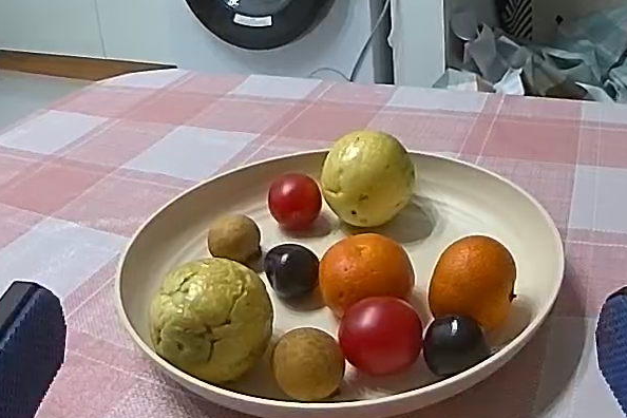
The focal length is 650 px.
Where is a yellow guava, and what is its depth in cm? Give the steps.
Pixel: (368, 178)
Edge pixels: (340, 137), (394, 219)
Apparent size = sqrt((394 - 340)^2 + (219 - 137)^2) = 98 px
Real size ≈ 4.9 cm
Distance = focal length * real size / apparent size = 650 * 4.9 / 98 = 32.5 cm
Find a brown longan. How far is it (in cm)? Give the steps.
Pixel: (306, 363)
Edge pixels: (269, 365), (344, 365)
Apparent size = 344 - 269 = 75 px
Real size ≈ 2.6 cm
Distance = focal length * real size / apparent size = 650 * 2.6 / 75 = 22.5 cm
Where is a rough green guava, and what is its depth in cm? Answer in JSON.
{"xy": [211, 317], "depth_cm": 21.2}
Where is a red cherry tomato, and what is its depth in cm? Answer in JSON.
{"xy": [380, 333], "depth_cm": 22.2}
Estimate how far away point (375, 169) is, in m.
0.311
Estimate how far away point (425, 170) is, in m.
0.350
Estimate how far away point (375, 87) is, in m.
0.539
